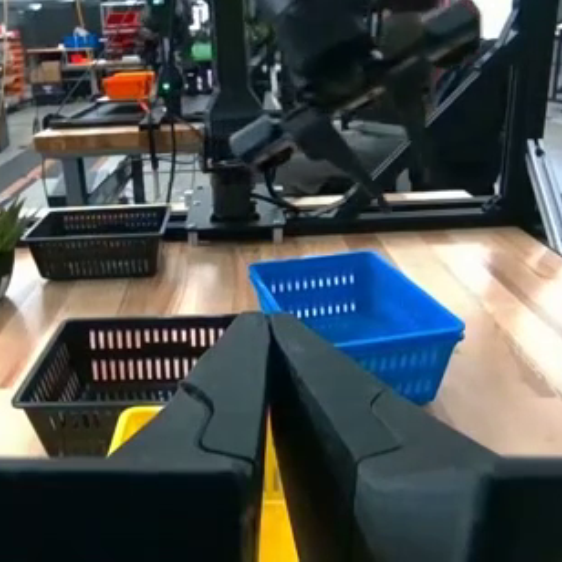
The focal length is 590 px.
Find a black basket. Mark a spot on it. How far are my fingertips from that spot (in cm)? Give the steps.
Where the fingertips would meet: pixel (276, 341), depth ≈ 11.0 cm
Black basket: pixel (93, 243), depth ≈ 63.8 cm
Forward = object depth - fingertip depth = 63.8 - 11.0 = 52.8 cm
Right of the fingertips ≈ -14.8 cm
Down from the fingertips ≈ -1.3 cm
Total distance = √(forward² + right² + down²) = √(52.8² + (-14.8)² + (-1.3)²) = 54.9 cm
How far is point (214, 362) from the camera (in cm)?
8.2
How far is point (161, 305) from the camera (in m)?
0.586
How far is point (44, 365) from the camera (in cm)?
40.1
